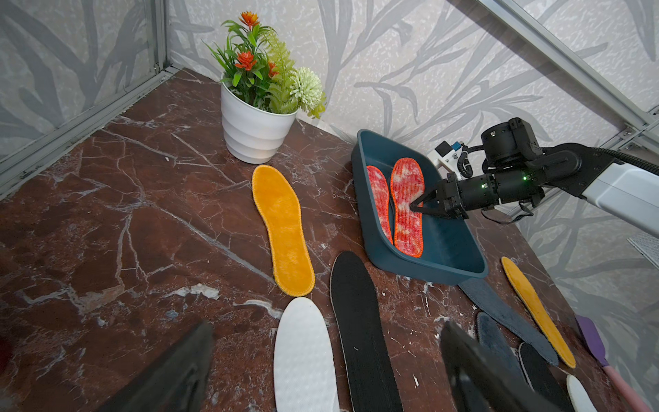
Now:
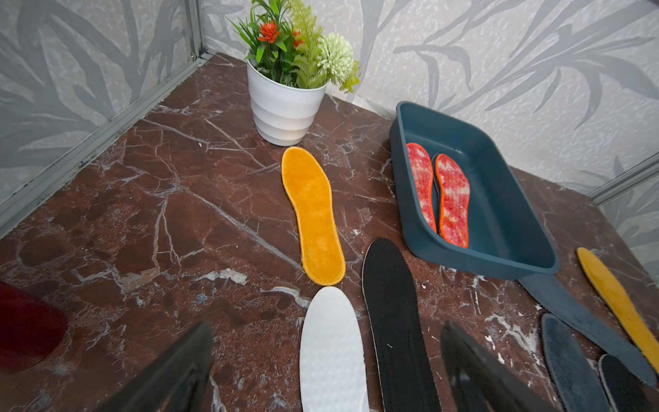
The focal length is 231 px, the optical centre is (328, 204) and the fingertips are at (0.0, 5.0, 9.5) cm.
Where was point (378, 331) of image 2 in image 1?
[345, 336]
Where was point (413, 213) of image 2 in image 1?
[374, 228]
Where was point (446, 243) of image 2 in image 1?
[401, 254]
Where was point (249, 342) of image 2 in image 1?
[223, 356]
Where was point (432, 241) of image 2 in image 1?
[391, 253]
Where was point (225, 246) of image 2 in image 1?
[195, 261]
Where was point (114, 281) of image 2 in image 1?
[70, 301]
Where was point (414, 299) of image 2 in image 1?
[376, 305]
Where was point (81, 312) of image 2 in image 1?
[29, 338]
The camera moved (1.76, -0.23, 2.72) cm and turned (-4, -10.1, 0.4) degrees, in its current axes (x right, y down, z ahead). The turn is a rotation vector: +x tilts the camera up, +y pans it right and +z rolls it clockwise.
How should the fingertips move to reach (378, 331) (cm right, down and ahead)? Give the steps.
In image 1: (345, 336)
Lens distortion: small, but non-square pixels can throw off triangulation
Depth by eye ≈ 27.6 cm
Right of the camera ≈ 6.0 cm
Down from the camera ≈ 14.2 cm
Offset = (right, down, depth) − fingertips = (6.0, 14.2, 27.6) − (0.0, 5.0, 9.5) = (6.0, 9.2, 18.1) cm
Would the fingertips close on that exact spot? no
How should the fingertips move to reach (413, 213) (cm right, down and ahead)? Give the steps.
In image 1: (374, 228)
Lens distortion: small
Without the rotation = (374, 228) rotated by (4, 10.1, -0.4) degrees = (418, 212)
Disparity in x = 418 − 413 = 5 px, too small to triangulate
Depth by eye ≈ 33.1 cm
Right of the camera ≈ 12.3 cm
Down from the camera ≈ 1.2 cm
Offset = (right, down, depth) − fingertips = (12.3, 1.2, 33.1) − (0.0, 5.0, 9.5) = (12.3, -3.8, 23.6) cm
Would the fingertips close on that exact spot? no
